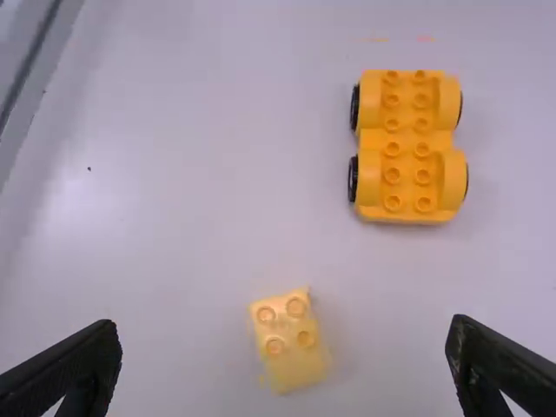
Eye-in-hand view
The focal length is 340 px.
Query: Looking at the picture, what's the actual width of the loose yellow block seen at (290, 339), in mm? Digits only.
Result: 31
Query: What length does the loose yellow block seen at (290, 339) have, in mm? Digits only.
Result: 47
